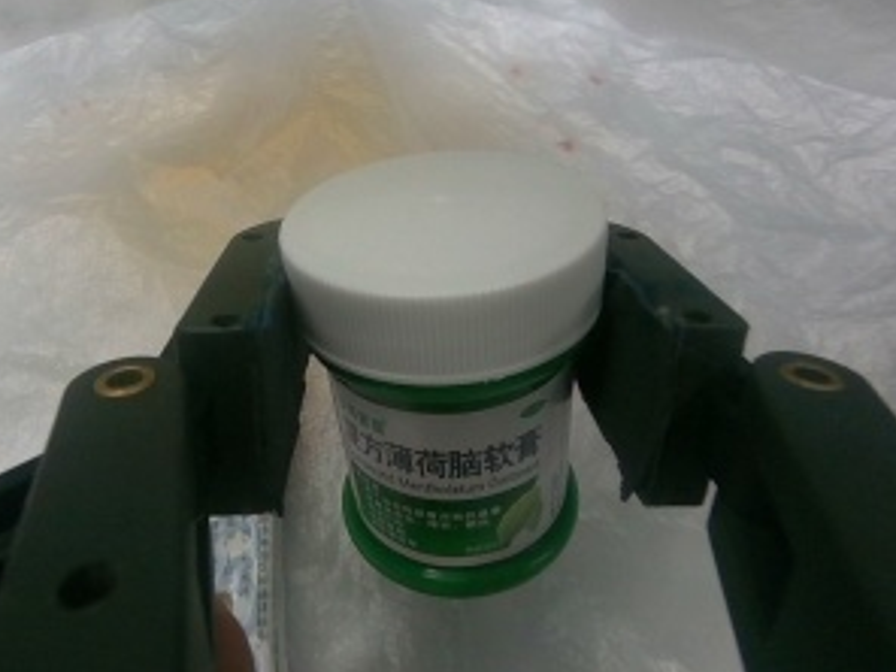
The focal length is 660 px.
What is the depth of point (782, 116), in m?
0.18
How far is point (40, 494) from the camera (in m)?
0.06
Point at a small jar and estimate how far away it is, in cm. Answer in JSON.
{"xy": [440, 246], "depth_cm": 8.8}
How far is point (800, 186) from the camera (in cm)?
17.0
